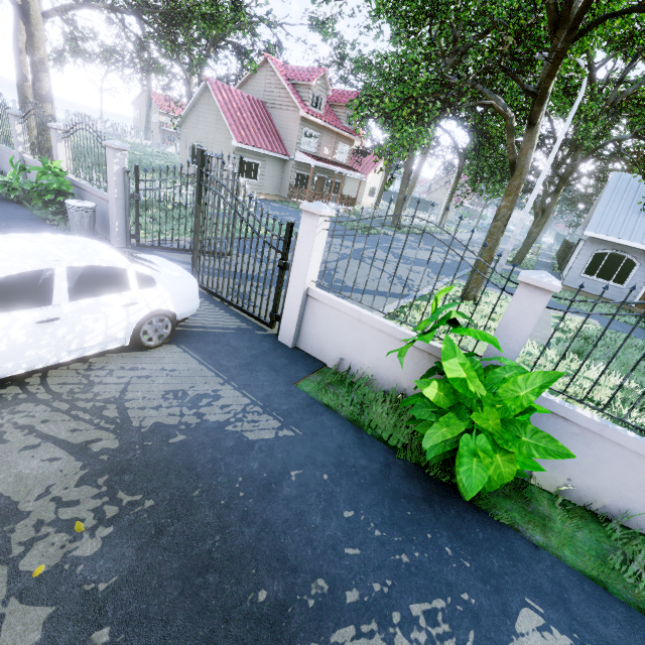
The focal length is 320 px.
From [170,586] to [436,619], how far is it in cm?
217

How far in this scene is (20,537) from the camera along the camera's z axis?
2539 mm

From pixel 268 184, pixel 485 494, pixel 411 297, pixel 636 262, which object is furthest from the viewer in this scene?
pixel 268 184

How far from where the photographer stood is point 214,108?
21484 mm

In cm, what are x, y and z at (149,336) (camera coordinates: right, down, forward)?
(-264, 21, 493)

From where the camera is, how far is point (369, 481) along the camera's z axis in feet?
12.4

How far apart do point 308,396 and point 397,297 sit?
6.56m

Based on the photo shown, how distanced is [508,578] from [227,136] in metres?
24.9

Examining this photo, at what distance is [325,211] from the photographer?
16.6ft

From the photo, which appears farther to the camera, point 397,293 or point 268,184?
point 268,184

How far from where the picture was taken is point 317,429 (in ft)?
14.2

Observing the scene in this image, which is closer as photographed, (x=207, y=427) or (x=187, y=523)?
(x=187, y=523)

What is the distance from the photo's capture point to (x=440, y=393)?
295 centimetres

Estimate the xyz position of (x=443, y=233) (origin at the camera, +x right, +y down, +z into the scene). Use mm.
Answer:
(13745, -10095, 36500)

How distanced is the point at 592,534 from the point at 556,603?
1.19m

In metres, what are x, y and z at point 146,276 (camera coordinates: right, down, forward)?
(-2.71, -0.71, 4.97)

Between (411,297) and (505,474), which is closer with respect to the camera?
(505,474)

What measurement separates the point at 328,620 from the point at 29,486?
2.83 meters

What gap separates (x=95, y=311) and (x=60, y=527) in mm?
2478

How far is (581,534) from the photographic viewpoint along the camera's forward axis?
373 cm

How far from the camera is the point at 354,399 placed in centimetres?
482

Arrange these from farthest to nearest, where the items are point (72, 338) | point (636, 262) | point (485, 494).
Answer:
point (636, 262)
point (72, 338)
point (485, 494)

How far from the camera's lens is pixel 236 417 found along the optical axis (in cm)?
419
